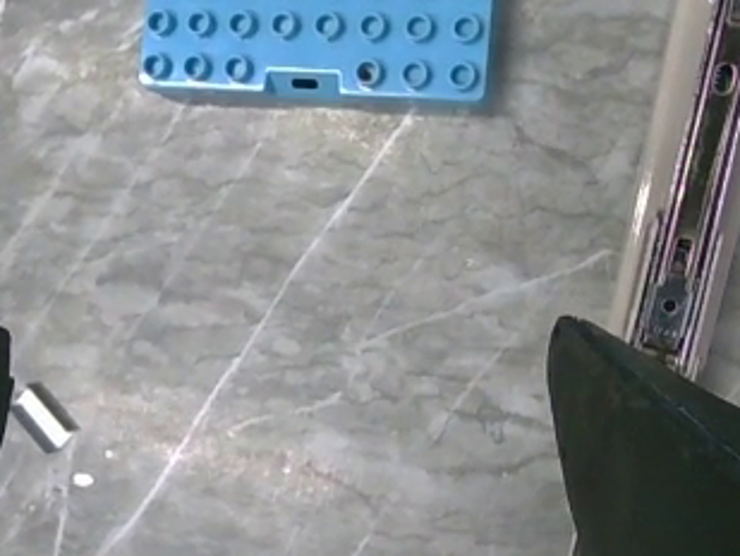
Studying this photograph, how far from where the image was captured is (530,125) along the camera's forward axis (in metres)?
0.328

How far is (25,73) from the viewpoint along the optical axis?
37.1cm

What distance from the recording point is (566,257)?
326 mm

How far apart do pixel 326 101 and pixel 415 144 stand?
0.119ft

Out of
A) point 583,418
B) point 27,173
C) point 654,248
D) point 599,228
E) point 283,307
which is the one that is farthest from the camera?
point 27,173

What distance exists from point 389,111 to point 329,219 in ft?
0.146

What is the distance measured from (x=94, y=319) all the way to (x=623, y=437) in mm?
284

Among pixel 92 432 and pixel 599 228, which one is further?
pixel 92 432

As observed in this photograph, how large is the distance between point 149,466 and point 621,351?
0.880 ft

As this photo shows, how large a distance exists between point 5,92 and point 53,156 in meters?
0.036

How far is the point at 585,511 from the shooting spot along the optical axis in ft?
0.436

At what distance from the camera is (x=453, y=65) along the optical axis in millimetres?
311

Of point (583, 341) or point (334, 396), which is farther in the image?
point (334, 396)

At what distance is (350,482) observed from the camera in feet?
1.123

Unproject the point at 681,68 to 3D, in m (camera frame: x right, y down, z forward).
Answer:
(0.102, -0.069, 0.313)

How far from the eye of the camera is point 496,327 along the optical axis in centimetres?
33.1

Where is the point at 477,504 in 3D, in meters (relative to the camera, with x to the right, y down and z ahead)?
(0.037, 0.077, 0.333)

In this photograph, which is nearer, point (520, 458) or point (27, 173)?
point (520, 458)

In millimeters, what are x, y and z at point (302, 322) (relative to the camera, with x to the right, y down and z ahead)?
(-25, 16, 346)

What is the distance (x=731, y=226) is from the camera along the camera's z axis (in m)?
0.302

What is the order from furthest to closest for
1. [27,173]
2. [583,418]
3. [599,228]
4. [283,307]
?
[27,173] > [283,307] > [599,228] > [583,418]

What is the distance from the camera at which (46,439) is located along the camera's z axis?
1.206 feet

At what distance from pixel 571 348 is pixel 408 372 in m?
0.201
